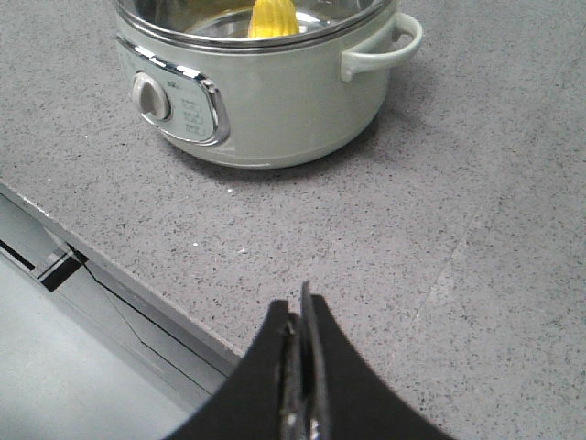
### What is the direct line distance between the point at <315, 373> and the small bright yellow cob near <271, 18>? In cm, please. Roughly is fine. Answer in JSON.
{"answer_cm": 39}

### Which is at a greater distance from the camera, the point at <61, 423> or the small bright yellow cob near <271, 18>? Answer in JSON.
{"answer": "point at <61, 423>"}

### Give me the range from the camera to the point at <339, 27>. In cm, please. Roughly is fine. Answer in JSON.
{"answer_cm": 31}

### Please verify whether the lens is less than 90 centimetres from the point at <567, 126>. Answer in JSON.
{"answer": true}

